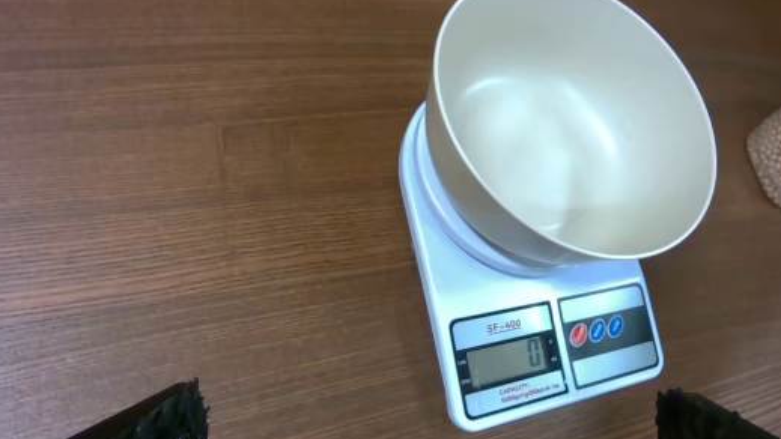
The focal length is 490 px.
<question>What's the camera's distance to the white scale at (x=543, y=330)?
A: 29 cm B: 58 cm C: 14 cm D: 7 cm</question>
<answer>A</answer>
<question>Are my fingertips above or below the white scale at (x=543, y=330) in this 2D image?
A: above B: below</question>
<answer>B</answer>
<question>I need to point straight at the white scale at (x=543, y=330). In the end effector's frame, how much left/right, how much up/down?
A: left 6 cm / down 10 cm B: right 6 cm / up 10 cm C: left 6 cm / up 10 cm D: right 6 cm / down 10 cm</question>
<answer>D</answer>
